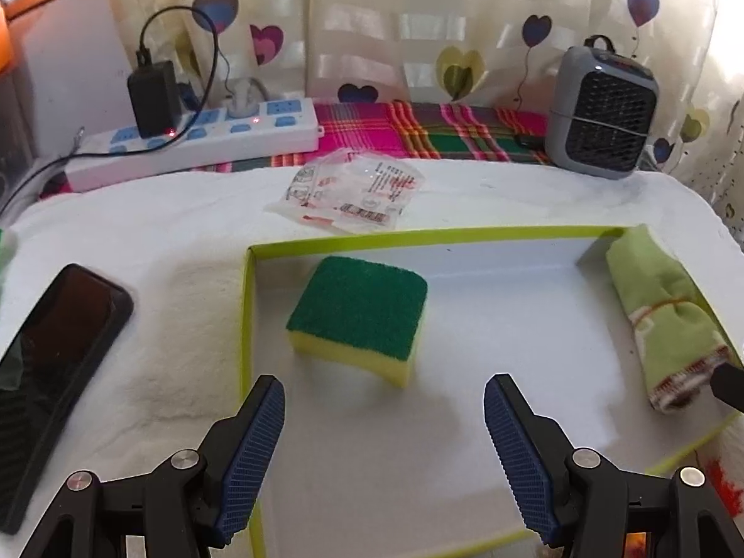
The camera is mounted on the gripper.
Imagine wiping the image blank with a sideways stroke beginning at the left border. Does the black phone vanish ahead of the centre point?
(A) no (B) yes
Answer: B
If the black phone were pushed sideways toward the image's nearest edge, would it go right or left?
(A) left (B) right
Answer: A
